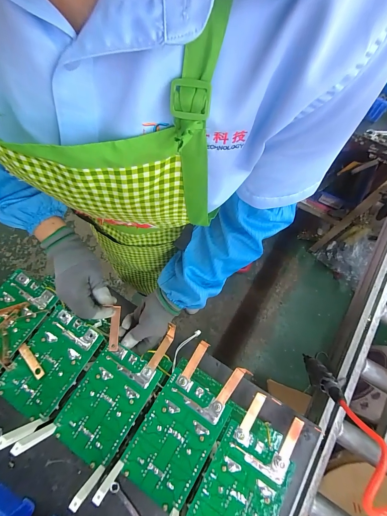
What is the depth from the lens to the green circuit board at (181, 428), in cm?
38.8
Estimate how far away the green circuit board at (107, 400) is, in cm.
40.5
